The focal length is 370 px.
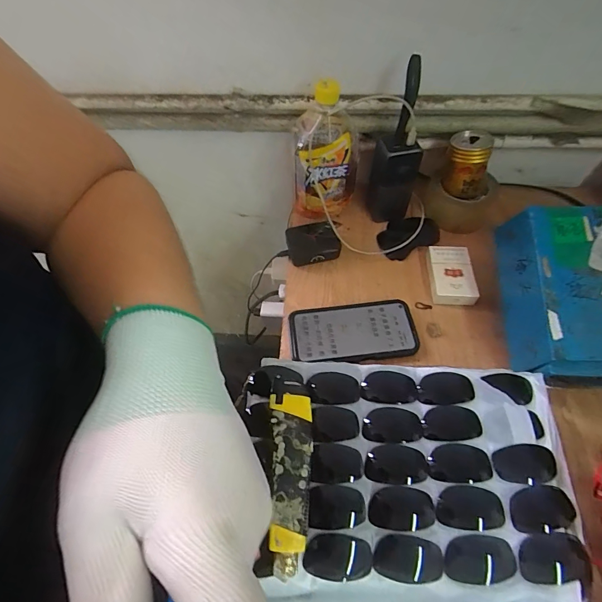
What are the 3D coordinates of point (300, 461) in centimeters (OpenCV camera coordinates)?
(-0.1, 13.8, 32.4)

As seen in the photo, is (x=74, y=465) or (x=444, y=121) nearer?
(x=74, y=465)

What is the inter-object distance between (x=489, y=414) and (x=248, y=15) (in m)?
0.49

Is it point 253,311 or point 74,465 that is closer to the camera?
point 74,465

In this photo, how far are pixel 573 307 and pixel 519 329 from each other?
0.06 m

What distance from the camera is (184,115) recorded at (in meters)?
0.56

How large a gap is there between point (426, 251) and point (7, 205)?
0.51m

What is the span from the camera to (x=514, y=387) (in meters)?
0.38

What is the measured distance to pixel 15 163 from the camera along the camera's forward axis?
0.705 feet

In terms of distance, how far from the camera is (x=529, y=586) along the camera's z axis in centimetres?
29.3

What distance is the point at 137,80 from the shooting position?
56.6 cm

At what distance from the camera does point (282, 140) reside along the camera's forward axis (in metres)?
0.58

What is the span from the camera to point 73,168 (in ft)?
0.82

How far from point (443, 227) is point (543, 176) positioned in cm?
23.7

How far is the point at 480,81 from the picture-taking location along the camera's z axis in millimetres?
593

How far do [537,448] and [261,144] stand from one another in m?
0.54

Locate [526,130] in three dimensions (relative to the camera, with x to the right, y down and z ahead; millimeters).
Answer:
(347, -262, 578)

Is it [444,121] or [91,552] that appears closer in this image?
[91,552]

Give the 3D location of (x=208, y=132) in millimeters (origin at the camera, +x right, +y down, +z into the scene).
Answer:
(-144, -262, 583)

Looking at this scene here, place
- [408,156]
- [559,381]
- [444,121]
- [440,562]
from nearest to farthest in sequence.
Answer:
[440,562]
[559,381]
[408,156]
[444,121]

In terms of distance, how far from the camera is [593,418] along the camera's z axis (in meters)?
0.45

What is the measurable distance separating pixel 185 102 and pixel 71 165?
1.176 feet

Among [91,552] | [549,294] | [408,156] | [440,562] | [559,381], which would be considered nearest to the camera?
[91,552]
